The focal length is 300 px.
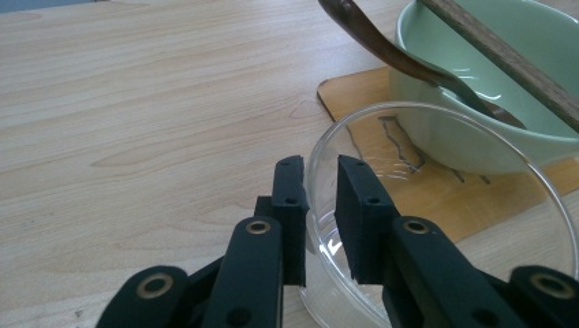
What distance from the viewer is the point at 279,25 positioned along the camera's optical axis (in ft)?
0.870

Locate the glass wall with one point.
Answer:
[439,205]

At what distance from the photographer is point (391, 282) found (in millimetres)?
74

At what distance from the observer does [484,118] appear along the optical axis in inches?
4.11

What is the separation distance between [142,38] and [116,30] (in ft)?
0.083

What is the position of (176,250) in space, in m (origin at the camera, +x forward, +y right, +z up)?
(0.150, -0.057, -0.045)

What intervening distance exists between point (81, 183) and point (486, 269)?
229mm

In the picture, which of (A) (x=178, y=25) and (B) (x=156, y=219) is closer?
(B) (x=156, y=219)

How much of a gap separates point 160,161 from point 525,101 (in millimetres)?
239

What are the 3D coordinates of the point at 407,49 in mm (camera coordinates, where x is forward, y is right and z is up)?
(182, 73, 70)

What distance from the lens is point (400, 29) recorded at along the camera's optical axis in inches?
6.02

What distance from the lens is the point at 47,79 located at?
208 millimetres

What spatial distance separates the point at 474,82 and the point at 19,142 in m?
0.302

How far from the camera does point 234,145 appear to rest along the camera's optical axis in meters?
0.189

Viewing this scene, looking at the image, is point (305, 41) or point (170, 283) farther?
point (305, 41)

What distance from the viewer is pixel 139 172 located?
17.3 centimetres

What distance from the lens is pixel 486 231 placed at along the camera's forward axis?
0.168 m

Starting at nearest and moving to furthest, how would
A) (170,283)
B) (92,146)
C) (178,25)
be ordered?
1. (170,283)
2. (92,146)
3. (178,25)

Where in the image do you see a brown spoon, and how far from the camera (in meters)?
[388,51], 0.096 meters
